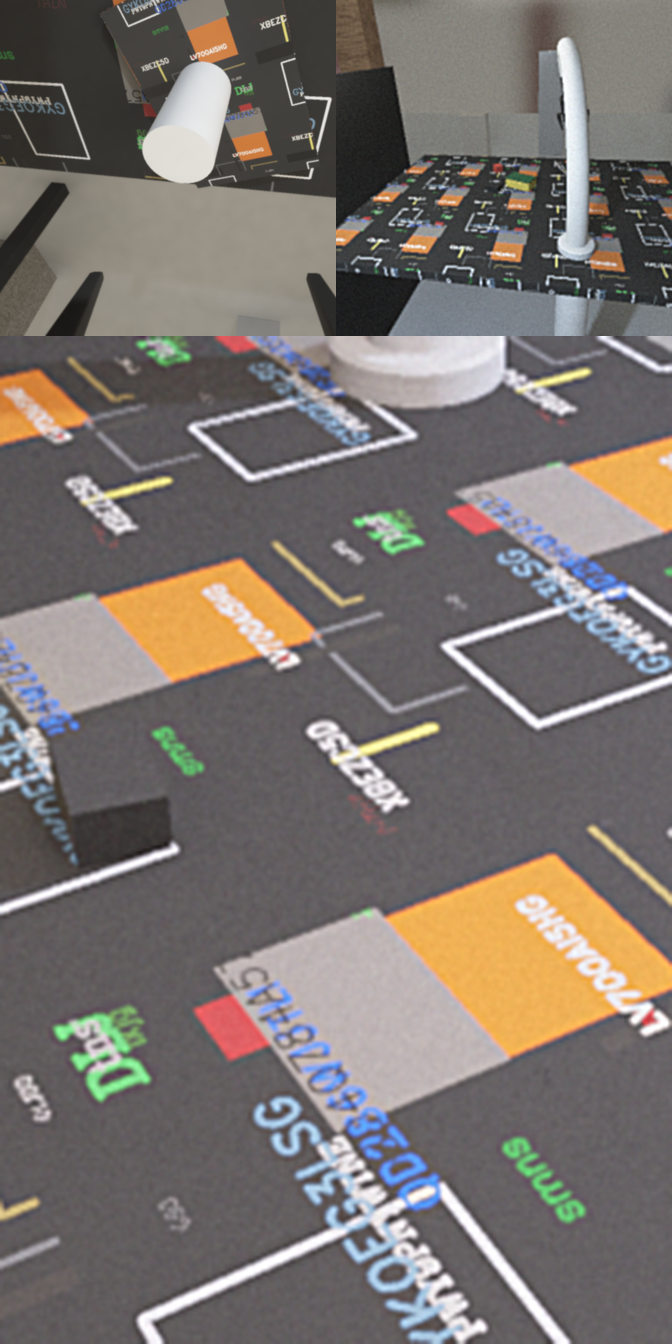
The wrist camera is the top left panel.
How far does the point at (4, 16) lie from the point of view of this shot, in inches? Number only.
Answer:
10.6
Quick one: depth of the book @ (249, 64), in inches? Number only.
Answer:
8.9
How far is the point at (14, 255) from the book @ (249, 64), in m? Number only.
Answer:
1.349
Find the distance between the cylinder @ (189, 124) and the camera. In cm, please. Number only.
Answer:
17.3
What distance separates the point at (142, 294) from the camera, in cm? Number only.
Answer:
224.8
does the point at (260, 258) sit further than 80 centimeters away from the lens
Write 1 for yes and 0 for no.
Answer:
1
